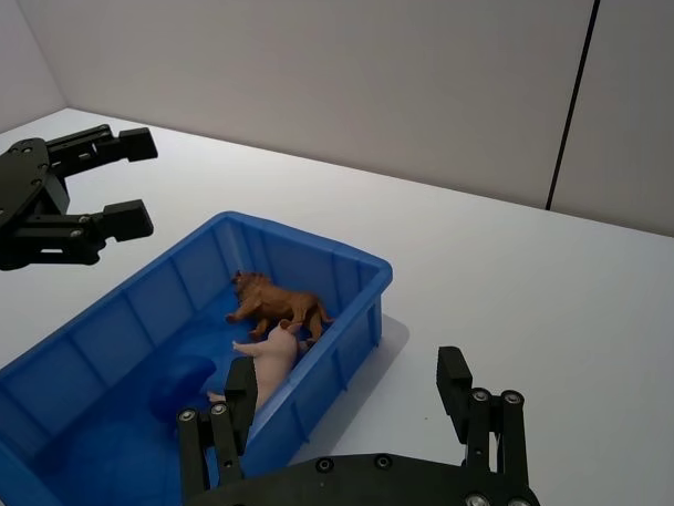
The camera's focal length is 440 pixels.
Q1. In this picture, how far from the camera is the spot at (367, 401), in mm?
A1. 315

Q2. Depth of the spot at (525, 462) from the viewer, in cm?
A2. 13.2

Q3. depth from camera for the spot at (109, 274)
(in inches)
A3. 18.4

